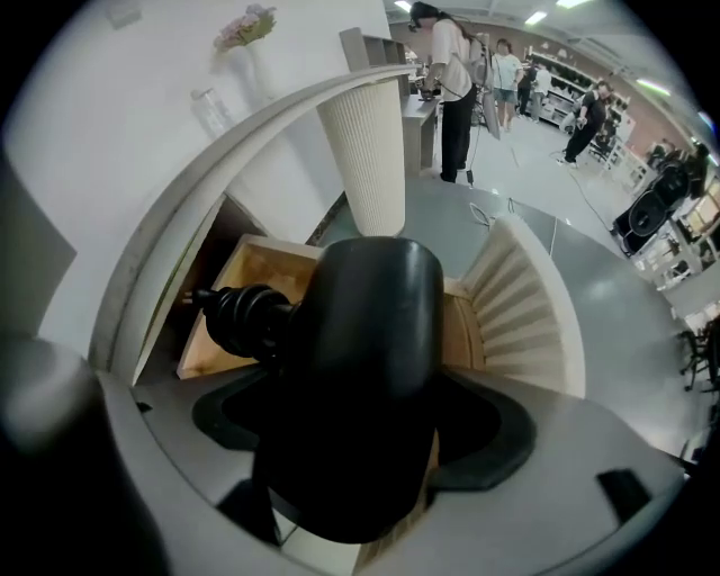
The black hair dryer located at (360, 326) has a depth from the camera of 8.4 centimetres.
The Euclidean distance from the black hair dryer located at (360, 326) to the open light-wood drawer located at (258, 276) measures 25.3 centimetres.
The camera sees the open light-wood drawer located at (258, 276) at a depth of 26.7 centimetres.
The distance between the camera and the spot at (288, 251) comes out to 20.3 centimetres.
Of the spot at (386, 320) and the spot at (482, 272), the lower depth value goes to the spot at (386, 320).
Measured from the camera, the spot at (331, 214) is 111.9 centimetres away.
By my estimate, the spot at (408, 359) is 8.0 centimetres from the camera.
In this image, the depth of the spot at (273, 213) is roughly 72.8 centimetres.
